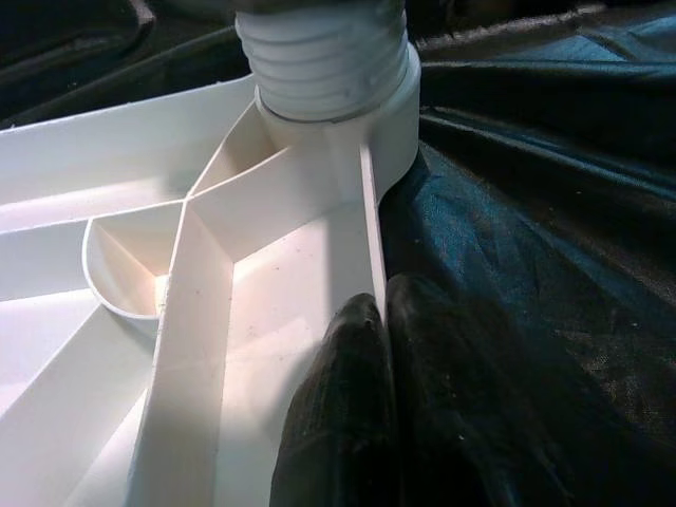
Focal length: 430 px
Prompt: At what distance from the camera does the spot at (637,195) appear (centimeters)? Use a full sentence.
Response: The spot at (637,195) is at a depth of 13.2 centimeters.

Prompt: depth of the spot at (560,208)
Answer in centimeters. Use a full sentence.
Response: From where the picture was taken, the spot at (560,208) is about 14.3 centimeters away.

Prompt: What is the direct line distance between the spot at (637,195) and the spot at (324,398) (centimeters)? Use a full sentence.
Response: From the spot at (637,195) to the spot at (324,398) it is 12.3 centimeters.

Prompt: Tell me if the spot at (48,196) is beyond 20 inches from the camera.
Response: no

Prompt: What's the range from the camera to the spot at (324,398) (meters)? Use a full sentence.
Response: The range from the camera to the spot at (324,398) is 0.062 meters.

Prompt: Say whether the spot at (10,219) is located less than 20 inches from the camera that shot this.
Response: yes

